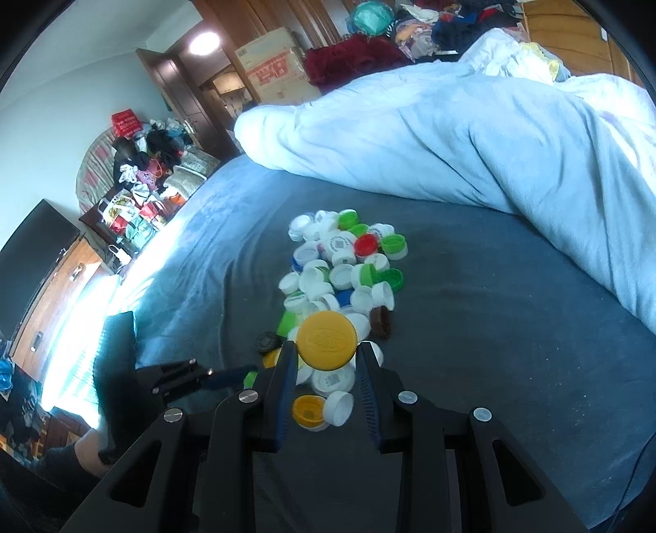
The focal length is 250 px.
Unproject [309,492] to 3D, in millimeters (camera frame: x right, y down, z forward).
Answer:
(-12, 175, 157)

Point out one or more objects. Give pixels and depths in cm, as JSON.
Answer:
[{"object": "white cap", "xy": [339, 408], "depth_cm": 18.3}, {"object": "orange cap", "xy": [310, 412], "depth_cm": 19.0}, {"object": "yellow cap", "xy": [326, 341], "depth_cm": 11.4}, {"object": "sheet", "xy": [492, 328], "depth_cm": 19.2}]

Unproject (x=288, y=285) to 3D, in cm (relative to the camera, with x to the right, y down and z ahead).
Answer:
(-4.5, 0.5, 31.7)

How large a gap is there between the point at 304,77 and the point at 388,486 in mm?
1852

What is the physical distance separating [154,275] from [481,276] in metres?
0.727

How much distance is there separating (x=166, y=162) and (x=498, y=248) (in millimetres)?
2259

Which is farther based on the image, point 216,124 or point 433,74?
point 216,124

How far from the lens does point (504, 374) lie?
0.528 feet

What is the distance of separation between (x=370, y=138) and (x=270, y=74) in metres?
1.466

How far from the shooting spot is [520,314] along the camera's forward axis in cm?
18.5

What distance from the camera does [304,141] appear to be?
2.252 ft

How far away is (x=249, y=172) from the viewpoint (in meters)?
0.894

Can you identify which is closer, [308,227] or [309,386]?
[309,386]

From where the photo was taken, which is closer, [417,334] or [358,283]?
[417,334]

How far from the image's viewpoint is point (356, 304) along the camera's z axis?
0.258 m

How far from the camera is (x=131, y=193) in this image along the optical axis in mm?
1382

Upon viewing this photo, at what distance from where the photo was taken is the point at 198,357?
0.308 metres

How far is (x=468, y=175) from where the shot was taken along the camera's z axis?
0.896 feet
